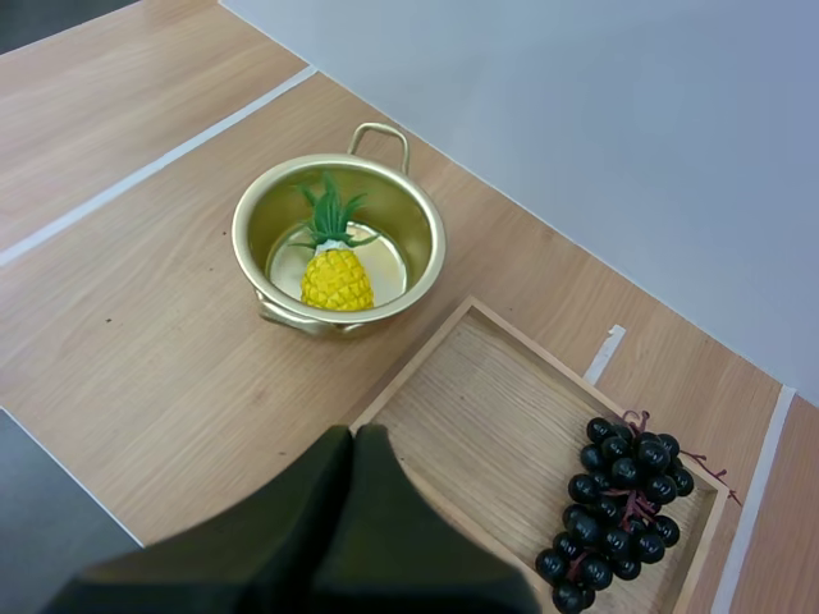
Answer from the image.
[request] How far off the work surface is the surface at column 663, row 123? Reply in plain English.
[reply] The surface at column 663, row 123 is 159 millimetres above the work surface.
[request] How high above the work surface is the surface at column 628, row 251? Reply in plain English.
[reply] Measured up from the work surface, the surface at column 628, row 251 is at 31 millimetres.
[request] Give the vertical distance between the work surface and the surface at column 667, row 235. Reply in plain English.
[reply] Measured up from the work surface, the surface at column 667, row 235 is at 72 millimetres.
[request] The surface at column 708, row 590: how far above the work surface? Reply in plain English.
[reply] Measured up from the work surface, the surface at column 708, row 590 is at 0 millimetres.
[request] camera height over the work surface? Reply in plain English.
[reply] The camera is 385 millimetres above the work surface.
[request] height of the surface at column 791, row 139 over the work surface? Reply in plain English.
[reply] Relative to the work surface, the height of the surface at column 791, row 139 is 196 millimetres.
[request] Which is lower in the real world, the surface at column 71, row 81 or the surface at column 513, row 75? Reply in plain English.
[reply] Of the surface at column 71, row 81 and the surface at column 513, row 75, the surface at column 71, row 81 is lower.
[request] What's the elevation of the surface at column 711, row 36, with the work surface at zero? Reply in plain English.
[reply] Relative to the work surface, the height of the surface at column 711, row 36 is 226 millimetres.
